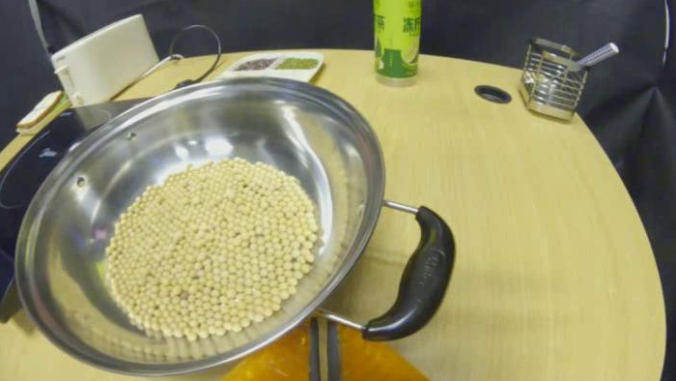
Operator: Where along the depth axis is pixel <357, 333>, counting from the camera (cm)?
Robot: It's 12.7 centimetres away.
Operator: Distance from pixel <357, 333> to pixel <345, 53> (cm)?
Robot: Straight line: 54.4 centimetres.
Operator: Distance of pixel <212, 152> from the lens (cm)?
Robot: About 26.6 centimetres.
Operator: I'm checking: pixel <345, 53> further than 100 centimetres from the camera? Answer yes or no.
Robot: No.
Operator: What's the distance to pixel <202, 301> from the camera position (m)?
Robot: Around 0.172 metres.
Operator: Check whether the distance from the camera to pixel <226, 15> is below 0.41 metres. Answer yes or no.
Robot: No.
